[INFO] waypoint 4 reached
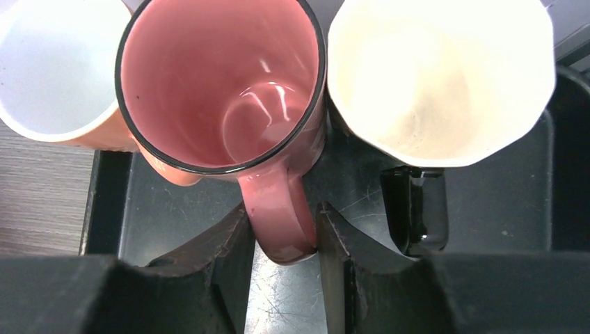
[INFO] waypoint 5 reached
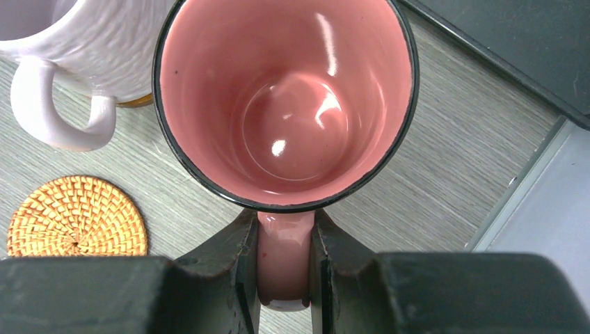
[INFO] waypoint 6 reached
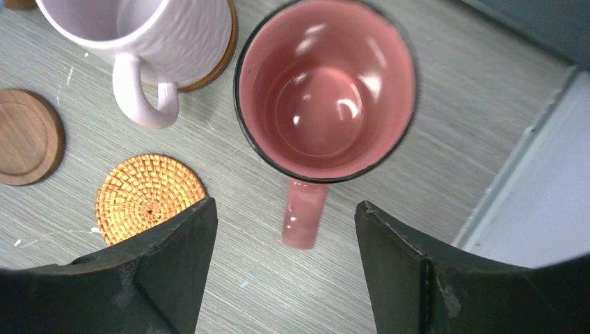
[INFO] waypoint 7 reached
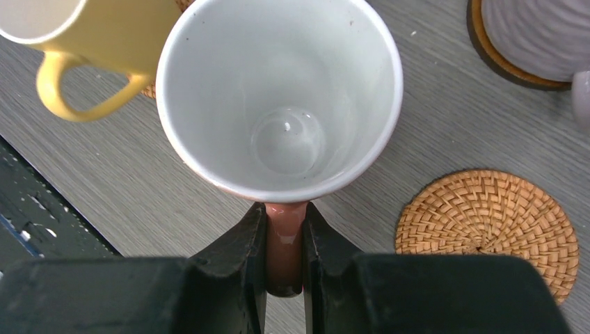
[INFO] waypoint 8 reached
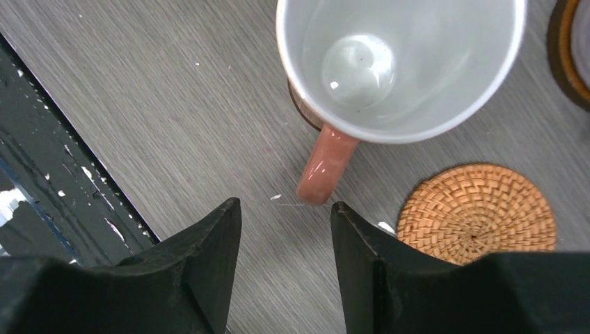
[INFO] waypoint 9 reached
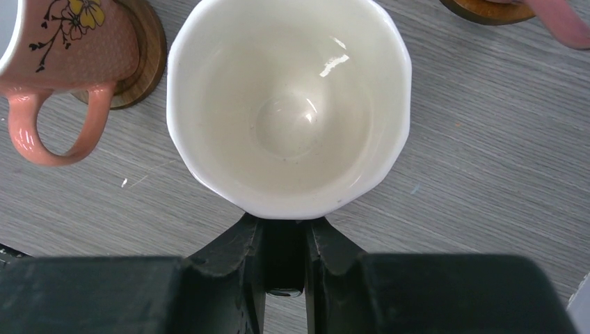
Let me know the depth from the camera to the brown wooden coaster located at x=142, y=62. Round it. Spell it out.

twenty-two centimetres

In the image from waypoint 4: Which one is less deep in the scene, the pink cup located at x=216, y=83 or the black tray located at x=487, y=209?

the pink cup

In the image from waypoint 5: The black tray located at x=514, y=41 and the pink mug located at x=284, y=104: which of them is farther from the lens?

the black tray

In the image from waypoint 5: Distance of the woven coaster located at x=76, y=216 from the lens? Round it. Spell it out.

twenty-three centimetres

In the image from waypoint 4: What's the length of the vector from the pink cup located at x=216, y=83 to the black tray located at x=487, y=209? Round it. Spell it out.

twenty centimetres

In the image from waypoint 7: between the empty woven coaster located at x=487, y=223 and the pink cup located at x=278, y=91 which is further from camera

the empty woven coaster

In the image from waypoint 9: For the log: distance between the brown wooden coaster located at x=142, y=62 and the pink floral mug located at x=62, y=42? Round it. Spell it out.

eight centimetres

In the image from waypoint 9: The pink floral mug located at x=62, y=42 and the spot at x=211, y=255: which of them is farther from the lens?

the pink floral mug located at x=62, y=42

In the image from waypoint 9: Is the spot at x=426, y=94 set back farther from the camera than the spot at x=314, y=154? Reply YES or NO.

YES

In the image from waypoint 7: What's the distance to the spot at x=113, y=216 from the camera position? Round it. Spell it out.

twenty-seven centimetres

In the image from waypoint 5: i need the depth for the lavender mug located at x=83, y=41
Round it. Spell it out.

fourteen centimetres

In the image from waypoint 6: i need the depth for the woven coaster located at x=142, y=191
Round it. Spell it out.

twenty-seven centimetres

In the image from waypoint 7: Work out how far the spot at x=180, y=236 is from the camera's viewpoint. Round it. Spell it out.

twenty-six centimetres

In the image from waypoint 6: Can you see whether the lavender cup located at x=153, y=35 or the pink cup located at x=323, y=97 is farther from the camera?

the pink cup

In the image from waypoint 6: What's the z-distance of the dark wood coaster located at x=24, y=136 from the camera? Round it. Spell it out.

twenty-seven centimetres

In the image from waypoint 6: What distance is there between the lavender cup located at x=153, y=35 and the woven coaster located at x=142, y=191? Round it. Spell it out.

fifteen centimetres

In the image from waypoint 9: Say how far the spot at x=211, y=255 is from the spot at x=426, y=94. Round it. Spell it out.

nineteen centimetres

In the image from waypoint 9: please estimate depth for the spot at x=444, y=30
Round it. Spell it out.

twenty centimetres

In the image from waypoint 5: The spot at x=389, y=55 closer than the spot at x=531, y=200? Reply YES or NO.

YES

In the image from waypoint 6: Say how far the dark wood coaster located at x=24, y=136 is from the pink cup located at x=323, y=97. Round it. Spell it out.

twenty-eight centimetres

